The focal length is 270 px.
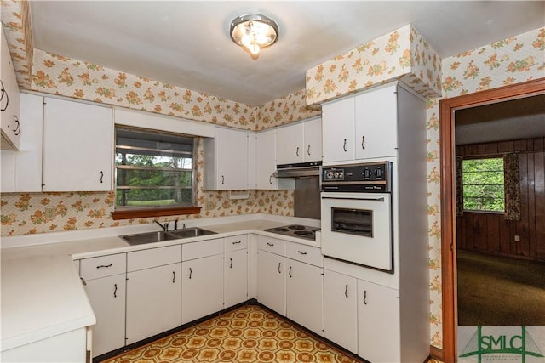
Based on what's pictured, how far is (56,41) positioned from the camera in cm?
206

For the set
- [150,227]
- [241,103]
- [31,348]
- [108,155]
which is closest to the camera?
[31,348]

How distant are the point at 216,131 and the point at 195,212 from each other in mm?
1048

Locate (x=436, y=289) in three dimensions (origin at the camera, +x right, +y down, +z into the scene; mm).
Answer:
(1419, 936, 2330)

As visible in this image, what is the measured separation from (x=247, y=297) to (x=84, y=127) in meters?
2.45

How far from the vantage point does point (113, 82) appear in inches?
101

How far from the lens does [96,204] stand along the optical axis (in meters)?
2.70

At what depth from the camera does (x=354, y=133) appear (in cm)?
223

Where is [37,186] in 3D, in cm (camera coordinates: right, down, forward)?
(-188, 4, 214)

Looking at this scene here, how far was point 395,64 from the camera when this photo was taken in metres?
1.92

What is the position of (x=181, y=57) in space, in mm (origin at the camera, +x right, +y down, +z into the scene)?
(-780, -1069, 2314)

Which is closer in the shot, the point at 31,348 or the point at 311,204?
the point at 31,348

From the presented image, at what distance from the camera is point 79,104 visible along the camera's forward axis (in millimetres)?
2359

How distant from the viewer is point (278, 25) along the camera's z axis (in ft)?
6.05

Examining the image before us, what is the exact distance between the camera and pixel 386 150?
2027 mm

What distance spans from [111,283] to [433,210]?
282 centimetres

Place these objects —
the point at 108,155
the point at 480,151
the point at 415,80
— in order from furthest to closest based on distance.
the point at 480,151
the point at 108,155
the point at 415,80

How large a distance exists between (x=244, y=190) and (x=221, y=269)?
1108 millimetres

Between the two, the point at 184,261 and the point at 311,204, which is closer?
the point at 184,261

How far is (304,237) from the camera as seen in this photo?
9.04 feet

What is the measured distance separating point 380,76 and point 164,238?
2581 mm

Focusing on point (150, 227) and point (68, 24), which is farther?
point (150, 227)

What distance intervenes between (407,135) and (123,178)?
9.32 feet
